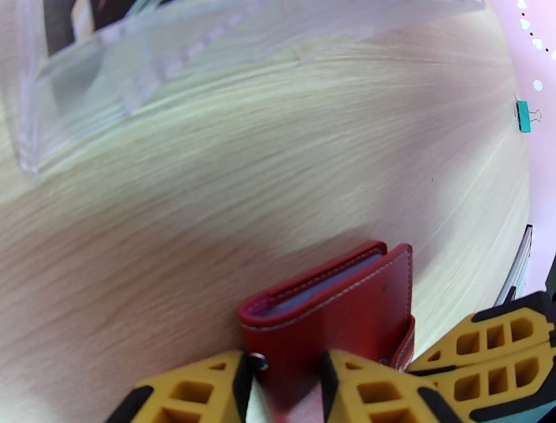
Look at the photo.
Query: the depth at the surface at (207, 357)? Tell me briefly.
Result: Looks like 0.085 metres.
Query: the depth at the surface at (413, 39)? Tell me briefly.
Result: Looks like 0.128 metres.
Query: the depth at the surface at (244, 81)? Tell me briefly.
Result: Looks like 0.082 metres.
